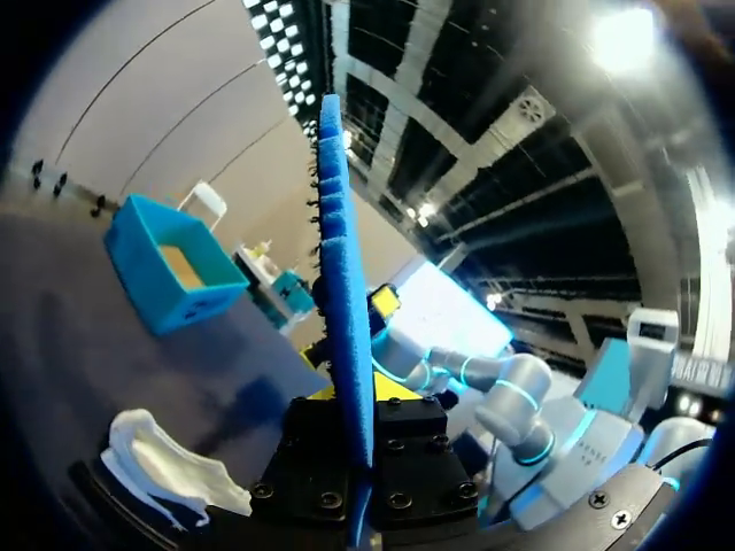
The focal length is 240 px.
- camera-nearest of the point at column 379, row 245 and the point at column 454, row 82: point at column 379, row 245
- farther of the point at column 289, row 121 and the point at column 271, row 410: point at column 289, row 121
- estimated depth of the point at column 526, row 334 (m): 6.3
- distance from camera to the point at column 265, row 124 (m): 1.9
